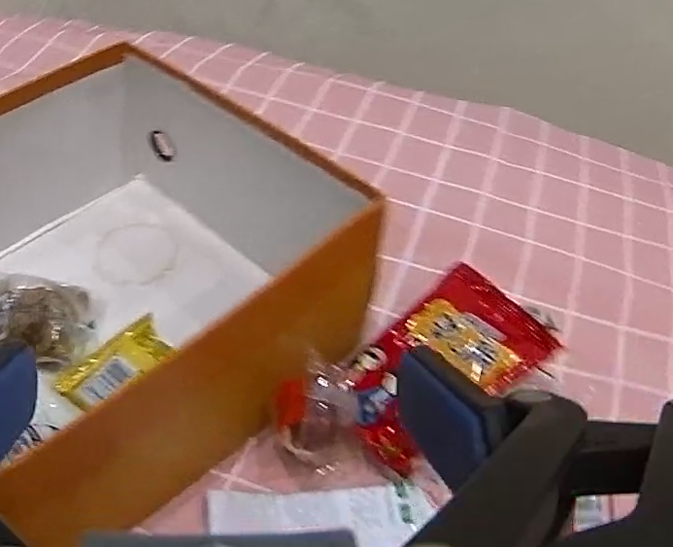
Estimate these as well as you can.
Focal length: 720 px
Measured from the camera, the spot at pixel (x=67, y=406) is 37.6 centimetres away.
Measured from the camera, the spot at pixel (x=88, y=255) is 45.6 centimetres away.
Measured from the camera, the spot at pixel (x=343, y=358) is 41.6 centimetres away.
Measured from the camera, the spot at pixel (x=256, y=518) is 34.1 centimetres away.
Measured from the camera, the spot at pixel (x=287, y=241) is 42.7 centimetres away.
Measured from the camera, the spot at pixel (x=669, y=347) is 44.8 centimetres away.
